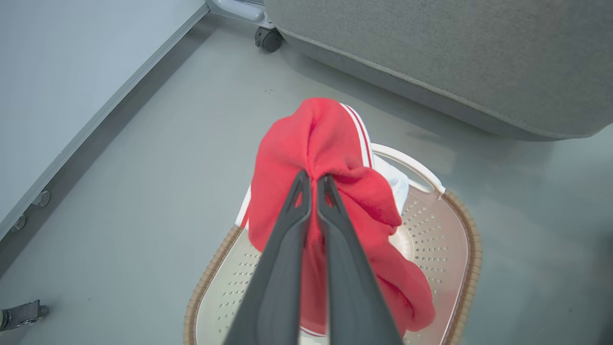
Euclidean distance the surface at x=247, y=167 to the surface at x=59, y=138 ... 356 mm.
spatial distance the surface at x=50, y=62 to the surface at x=288, y=238 ... 546 mm.
camera-to-surface at x=224, y=108 distance ... 523 mm.
nearer to lens (the surface at x=288, y=238 / the surface at x=247, y=167) ... The surface at x=288, y=238.
distance from the surface at x=224, y=108 to the surface at x=216, y=128 ... 51 mm.
the surface at x=59, y=138 camera distance ... 419 mm.
depth at the surface at x=189, y=313 ... 233 mm.
